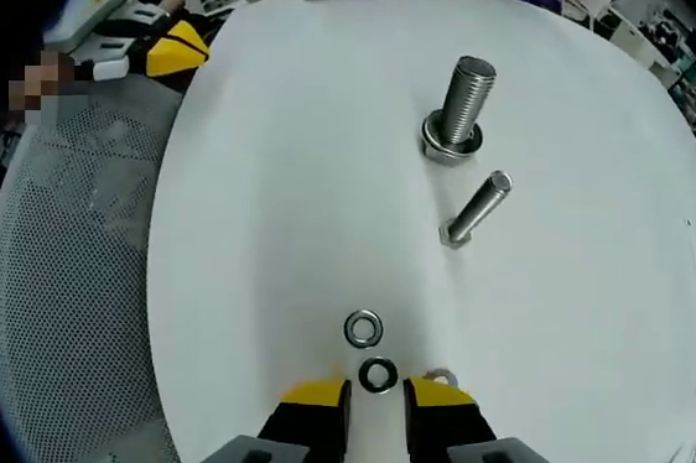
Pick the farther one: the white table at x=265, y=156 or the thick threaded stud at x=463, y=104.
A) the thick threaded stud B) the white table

B

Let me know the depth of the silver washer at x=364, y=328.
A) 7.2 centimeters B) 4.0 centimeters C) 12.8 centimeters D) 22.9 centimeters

C

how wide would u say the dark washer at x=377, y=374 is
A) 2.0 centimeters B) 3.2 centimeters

A

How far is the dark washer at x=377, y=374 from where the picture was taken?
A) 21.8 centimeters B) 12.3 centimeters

B

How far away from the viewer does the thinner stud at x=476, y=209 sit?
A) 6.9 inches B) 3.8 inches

B

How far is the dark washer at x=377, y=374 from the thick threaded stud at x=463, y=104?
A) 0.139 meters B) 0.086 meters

A

